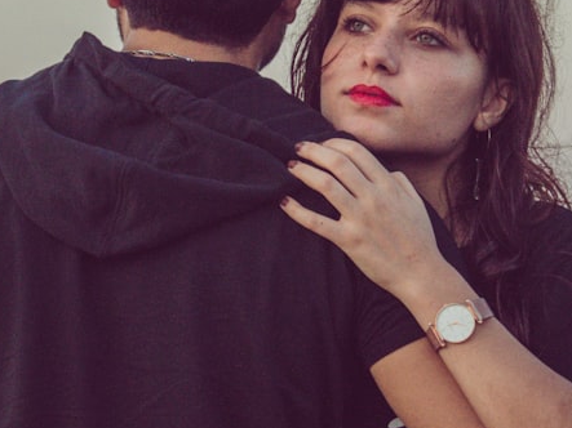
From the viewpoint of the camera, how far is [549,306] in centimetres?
268

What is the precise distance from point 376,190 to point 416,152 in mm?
703

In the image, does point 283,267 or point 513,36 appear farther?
point 513,36

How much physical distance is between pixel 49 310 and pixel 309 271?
0.36m

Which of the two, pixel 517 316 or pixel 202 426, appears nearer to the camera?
pixel 202 426

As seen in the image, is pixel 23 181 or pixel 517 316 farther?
pixel 517 316

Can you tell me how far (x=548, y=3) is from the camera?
3295 millimetres

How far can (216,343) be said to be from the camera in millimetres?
2147

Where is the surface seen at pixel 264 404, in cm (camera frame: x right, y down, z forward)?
(-3, 26, 215)

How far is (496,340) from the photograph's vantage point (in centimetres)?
229

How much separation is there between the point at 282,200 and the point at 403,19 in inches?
32.6

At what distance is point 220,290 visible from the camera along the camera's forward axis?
7.05 ft

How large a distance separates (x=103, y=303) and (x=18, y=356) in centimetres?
14

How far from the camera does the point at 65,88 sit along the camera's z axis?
91.6 inches

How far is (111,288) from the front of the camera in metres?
2.19

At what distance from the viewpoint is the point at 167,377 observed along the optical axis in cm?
216

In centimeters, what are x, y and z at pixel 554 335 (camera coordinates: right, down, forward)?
(44, 20, 265)

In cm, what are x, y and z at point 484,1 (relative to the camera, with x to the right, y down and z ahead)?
(37, -40, 296)

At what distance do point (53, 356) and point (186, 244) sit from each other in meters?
0.24

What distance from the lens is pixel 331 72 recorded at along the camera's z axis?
2950 mm

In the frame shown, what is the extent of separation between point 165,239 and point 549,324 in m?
0.81
